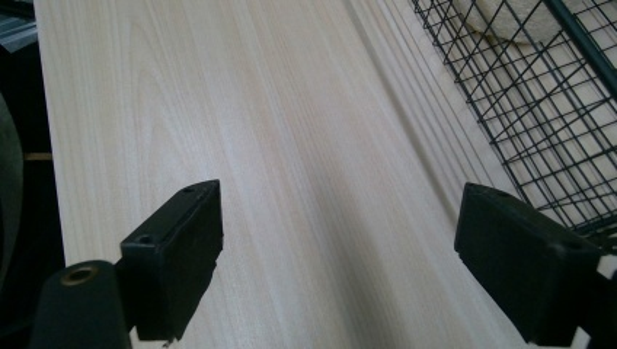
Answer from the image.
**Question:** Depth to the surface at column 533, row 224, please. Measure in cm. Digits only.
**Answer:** 6.9

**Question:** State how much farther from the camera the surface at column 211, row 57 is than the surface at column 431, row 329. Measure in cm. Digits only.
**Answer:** 5.3

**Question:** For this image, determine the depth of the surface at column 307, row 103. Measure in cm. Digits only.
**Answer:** 18.8

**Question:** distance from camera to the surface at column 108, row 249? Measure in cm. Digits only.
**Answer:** 17.9

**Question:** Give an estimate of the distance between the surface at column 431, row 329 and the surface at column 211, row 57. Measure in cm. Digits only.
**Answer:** 20.0

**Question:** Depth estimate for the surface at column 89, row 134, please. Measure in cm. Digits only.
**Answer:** 20.0

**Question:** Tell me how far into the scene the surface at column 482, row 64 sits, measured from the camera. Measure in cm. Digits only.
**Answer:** 18.2

